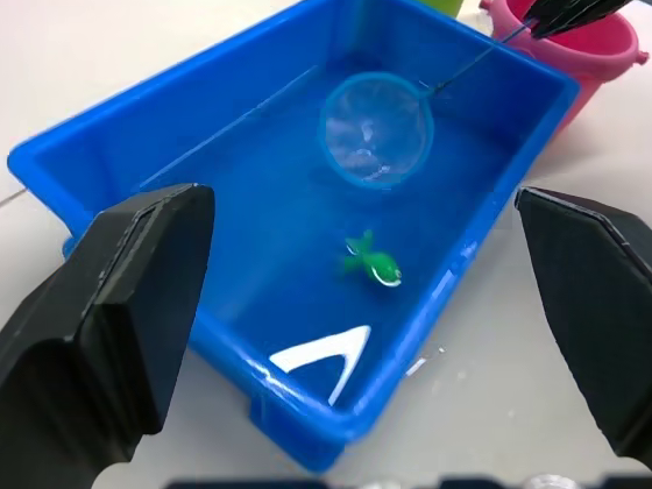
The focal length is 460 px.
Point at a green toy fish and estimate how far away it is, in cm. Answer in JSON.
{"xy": [380, 263], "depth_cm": 25.3}
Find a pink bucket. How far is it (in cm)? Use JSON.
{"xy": [579, 58], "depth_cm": 31.2}
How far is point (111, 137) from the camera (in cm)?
23.4
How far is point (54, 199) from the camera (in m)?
0.192
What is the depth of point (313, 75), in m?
0.370
